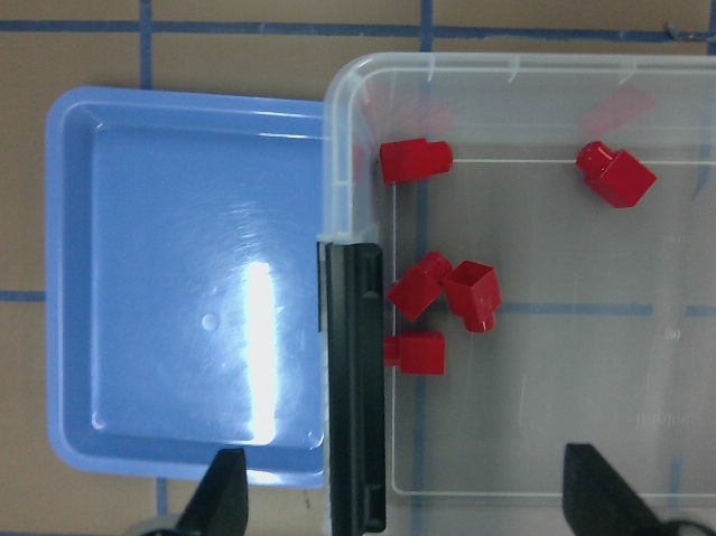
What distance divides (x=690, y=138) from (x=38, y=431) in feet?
2.079

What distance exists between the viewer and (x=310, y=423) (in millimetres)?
476

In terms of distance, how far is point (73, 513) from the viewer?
1.611ft

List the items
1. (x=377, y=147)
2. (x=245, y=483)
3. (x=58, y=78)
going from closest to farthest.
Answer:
(x=245, y=483), (x=377, y=147), (x=58, y=78)

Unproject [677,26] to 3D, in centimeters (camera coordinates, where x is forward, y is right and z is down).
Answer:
(44.2, 27.4, -20.8)

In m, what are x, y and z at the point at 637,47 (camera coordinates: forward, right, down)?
(0.444, 0.240, -0.190)

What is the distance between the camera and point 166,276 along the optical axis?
0.468m

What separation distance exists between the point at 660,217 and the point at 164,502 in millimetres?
519

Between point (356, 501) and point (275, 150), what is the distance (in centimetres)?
29.5

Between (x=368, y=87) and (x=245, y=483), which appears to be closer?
(x=245, y=483)

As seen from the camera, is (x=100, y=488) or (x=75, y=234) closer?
(x=75, y=234)

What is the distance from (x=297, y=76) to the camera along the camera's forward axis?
1.485ft

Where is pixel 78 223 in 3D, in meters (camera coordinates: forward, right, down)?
(0.454, -0.243, -0.039)

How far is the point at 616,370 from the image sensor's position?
0.463 m

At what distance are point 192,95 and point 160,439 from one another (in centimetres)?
30.8

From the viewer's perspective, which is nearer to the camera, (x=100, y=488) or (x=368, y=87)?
(x=368, y=87)

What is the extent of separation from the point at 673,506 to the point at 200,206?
510mm

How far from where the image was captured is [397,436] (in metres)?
0.471

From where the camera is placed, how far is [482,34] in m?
0.446

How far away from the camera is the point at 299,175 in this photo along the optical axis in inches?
18.03

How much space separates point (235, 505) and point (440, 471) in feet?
1.242

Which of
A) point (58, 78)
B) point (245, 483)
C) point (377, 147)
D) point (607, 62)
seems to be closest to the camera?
point (245, 483)

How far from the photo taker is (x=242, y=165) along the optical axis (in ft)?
1.503
